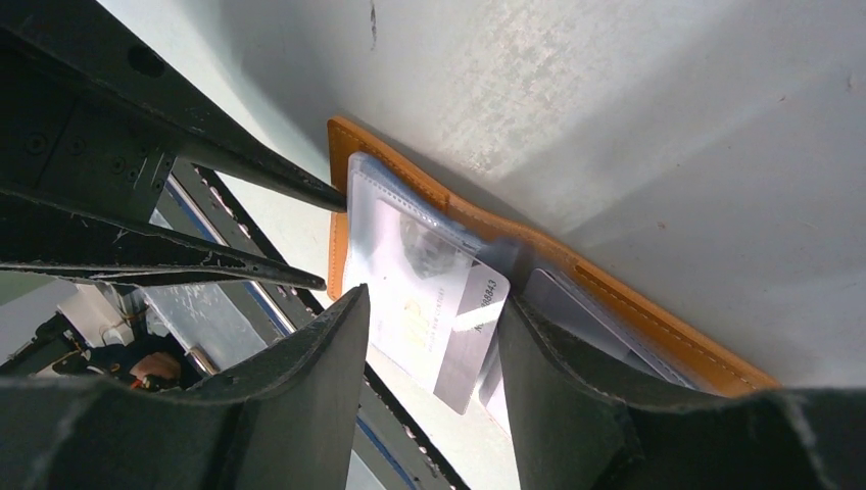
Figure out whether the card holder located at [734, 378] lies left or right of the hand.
Right
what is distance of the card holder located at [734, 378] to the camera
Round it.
Approx. 4 inches
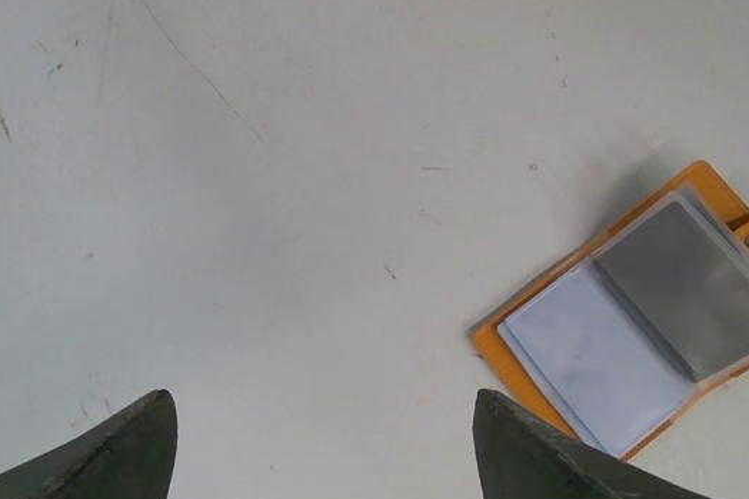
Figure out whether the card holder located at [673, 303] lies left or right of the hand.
Right
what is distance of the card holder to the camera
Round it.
Approx. 13 inches
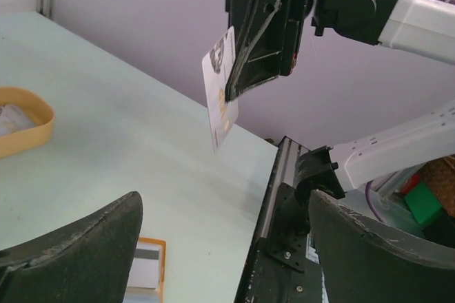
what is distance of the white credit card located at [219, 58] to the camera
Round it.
Approx. 8 inches
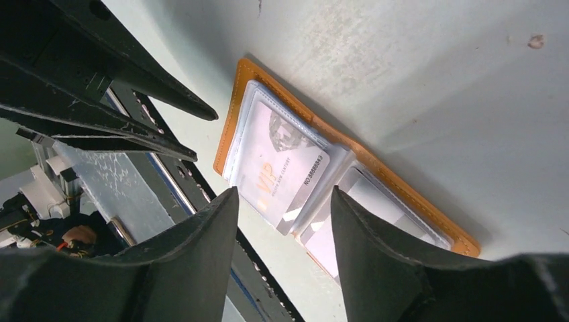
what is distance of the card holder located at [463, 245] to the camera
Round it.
Approx. 5 inches
